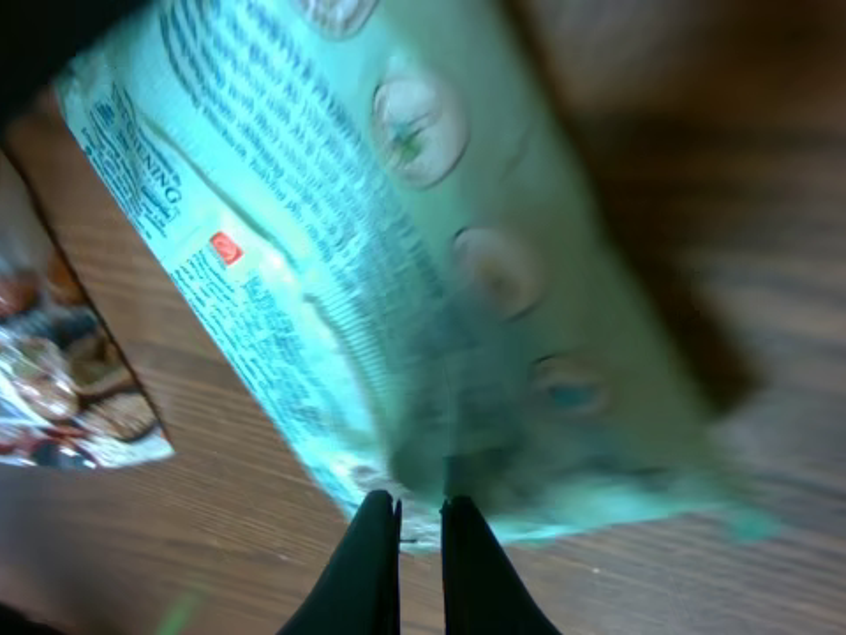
Input: Would a 5 cm advance of the TCP along its approach vector fall short of the snack pouch @ x=319, y=138?
A: Yes
B: No
Output: B
Input: How much left-right adjustment before the fingers are lined up with the snack pouch @ x=319, y=138? Roughly is fine.
Output: 2 cm left.
